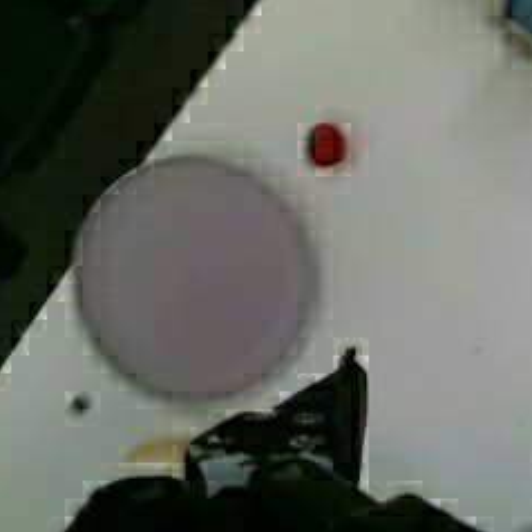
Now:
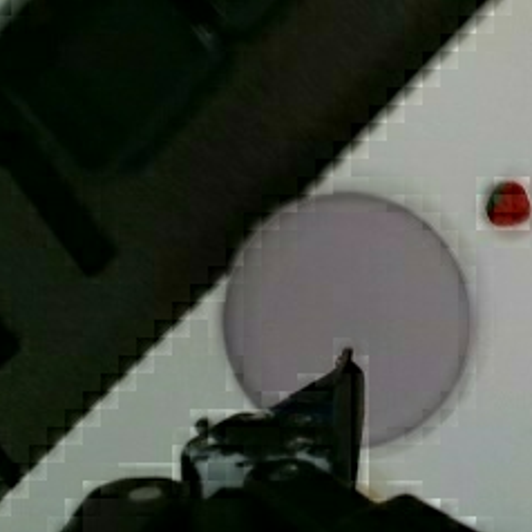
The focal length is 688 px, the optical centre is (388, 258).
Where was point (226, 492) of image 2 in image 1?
on the gripper
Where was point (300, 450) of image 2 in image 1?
on the gripper
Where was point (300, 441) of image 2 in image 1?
on the gripper
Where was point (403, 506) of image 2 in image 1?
on the gripper
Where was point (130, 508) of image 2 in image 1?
on the gripper
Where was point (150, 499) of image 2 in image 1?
on the gripper
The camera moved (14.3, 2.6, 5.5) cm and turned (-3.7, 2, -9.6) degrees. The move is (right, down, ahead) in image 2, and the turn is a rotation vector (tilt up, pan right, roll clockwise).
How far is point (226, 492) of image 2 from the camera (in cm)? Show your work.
Same point in image 1: it moves with the camera, so can't triangulate
Estimated depth ≈ 10.6 cm
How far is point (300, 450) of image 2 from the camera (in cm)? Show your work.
Same point in image 1: it moves with the camera, so can't triangulate
Estimated depth ≈ 11.4 cm
